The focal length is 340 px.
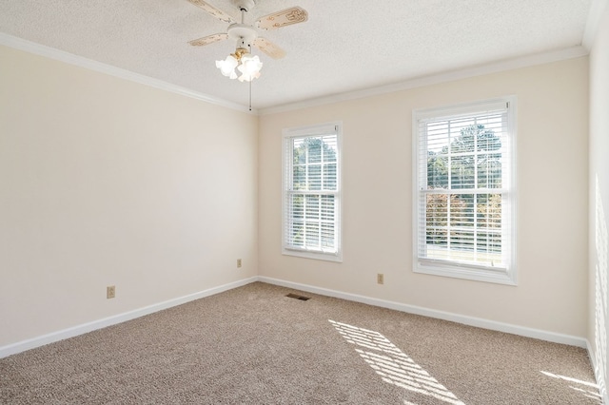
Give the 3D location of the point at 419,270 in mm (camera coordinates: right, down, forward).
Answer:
(1240, 736, 3672)

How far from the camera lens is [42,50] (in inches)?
113

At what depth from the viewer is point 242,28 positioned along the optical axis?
7.16 ft

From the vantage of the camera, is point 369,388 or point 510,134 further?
point 510,134

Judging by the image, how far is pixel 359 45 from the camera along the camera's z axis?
2818 millimetres

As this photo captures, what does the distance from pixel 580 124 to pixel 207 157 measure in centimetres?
385

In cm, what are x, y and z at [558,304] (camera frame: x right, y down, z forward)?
(220, 89, 295)

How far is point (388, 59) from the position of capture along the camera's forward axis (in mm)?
3111

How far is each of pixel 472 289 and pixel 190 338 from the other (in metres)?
2.71

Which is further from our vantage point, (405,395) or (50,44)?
(50,44)

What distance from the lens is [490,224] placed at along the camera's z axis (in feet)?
10.7

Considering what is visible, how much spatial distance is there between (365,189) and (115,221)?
2726mm

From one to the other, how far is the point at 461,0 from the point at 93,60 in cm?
312

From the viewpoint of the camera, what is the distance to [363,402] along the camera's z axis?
2096 mm

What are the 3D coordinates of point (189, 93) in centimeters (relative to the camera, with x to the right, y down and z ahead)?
(-137, -131, 407)

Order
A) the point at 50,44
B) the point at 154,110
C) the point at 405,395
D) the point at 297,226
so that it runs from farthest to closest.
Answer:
1. the point at 297,226
2. the point at 154,110
3. the point at 50,44
4. the point at 405,395

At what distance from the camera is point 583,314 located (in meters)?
2.85

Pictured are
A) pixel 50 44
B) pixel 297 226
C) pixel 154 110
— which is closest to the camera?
pixel 50 44

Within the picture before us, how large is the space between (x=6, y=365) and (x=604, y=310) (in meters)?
4.14

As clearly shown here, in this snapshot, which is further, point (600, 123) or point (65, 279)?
point (65, 279)

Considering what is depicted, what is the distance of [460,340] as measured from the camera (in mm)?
2992

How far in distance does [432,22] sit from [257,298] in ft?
11.2

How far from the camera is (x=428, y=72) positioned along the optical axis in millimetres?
3443
